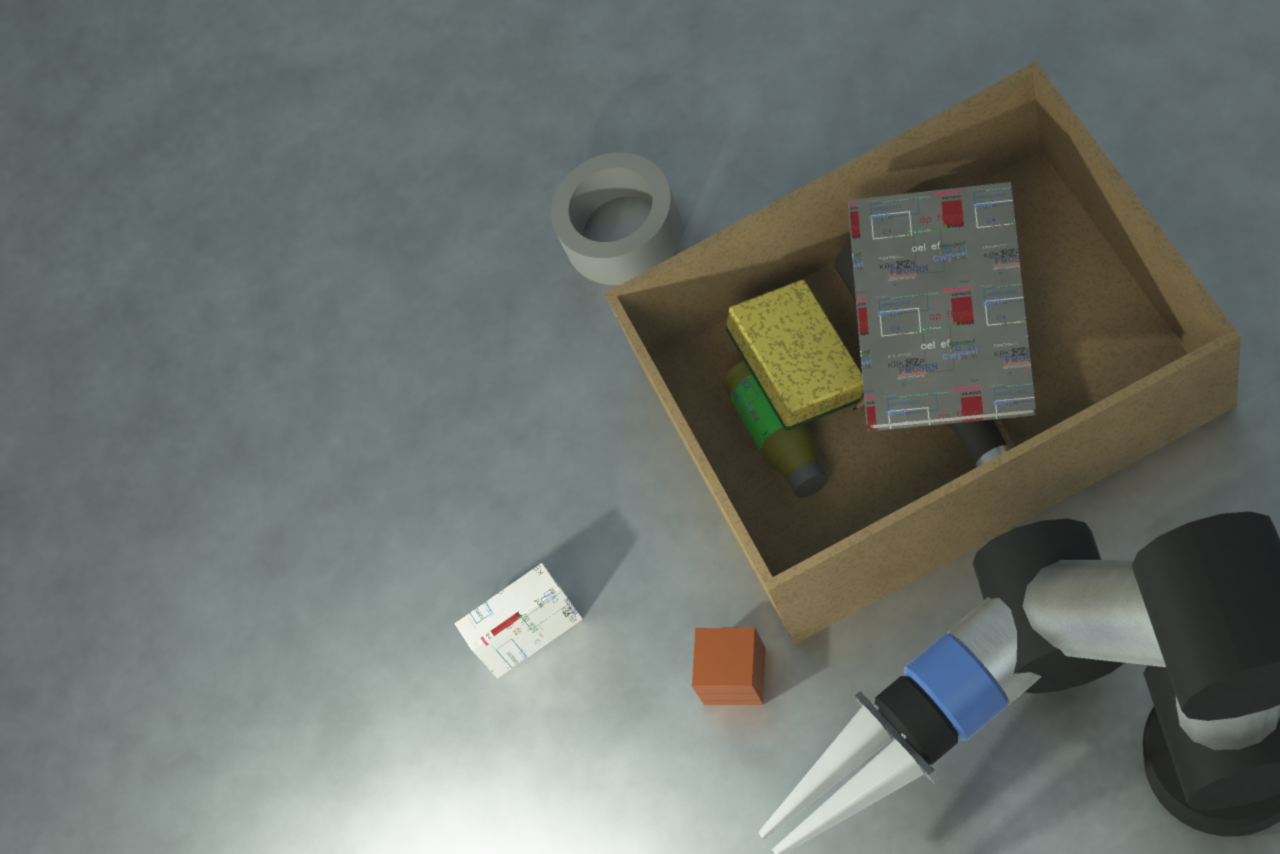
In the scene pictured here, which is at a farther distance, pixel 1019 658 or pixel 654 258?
pixel 654 258

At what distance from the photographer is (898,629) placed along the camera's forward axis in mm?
1625

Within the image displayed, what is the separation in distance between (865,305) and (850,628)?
0.841ft

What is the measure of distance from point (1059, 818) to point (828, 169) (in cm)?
61.3

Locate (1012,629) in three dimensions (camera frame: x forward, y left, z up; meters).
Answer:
(1.470, -0.266, -0.144)

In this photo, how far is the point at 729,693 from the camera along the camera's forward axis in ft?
5.261

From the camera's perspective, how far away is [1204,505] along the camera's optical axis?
161.1 cm

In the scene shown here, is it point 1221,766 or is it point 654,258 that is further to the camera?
point 654,258

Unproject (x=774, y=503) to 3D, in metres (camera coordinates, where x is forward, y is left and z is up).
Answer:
(1.693, -0.111, -0.063)

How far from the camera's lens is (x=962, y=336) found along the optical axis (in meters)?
1.613

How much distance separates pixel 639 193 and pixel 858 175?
0.242 m

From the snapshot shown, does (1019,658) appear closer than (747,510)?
Yes

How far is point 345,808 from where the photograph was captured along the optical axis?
1.668 meters

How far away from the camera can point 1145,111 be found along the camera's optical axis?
177.6 cm

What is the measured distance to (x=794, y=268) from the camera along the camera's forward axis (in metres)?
1.760

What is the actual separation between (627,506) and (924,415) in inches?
10.81

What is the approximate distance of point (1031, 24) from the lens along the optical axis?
184.1cm
